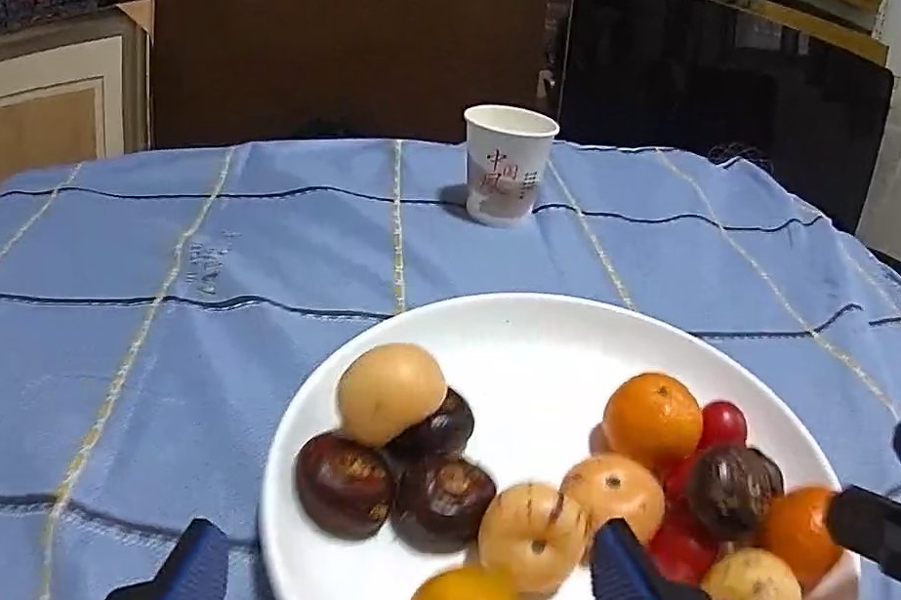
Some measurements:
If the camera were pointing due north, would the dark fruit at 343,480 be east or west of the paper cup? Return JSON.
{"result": "west"}
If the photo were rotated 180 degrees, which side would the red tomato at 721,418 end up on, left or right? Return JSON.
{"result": "left"}
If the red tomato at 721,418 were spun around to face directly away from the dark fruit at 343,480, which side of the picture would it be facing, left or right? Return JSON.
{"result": "right"}
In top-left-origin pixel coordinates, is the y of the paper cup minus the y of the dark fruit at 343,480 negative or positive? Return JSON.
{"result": "negative"}
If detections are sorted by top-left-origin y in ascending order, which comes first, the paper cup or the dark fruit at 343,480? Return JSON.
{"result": "the paper cup"}
